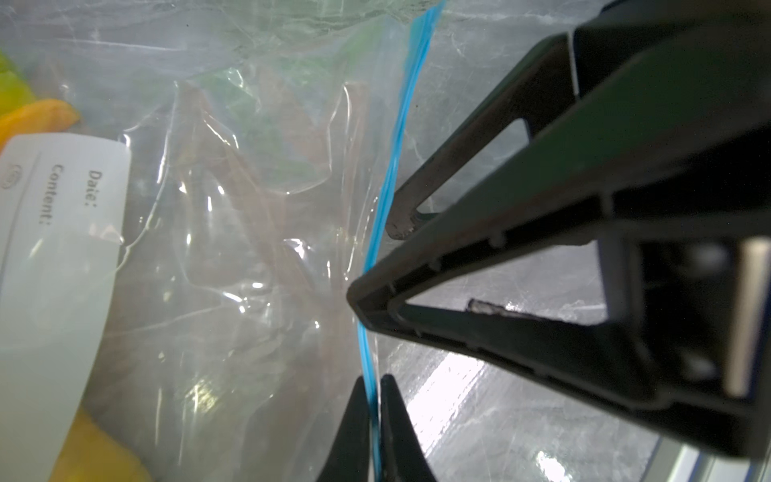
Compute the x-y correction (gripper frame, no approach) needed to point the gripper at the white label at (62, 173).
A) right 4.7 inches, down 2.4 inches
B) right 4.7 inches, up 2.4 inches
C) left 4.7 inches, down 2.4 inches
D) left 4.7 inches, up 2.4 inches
D
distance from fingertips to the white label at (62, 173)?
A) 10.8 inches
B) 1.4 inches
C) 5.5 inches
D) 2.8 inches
C
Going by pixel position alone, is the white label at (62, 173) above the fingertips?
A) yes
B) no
A
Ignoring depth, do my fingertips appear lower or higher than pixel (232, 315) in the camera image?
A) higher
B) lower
B
